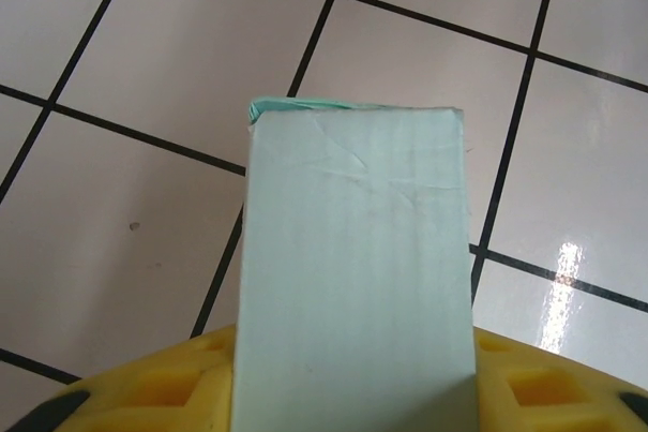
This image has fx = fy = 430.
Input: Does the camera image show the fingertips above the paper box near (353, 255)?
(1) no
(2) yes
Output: 1
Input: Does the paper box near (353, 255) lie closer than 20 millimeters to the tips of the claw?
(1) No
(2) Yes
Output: 1
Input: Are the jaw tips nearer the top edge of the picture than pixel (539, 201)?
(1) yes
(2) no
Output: 2
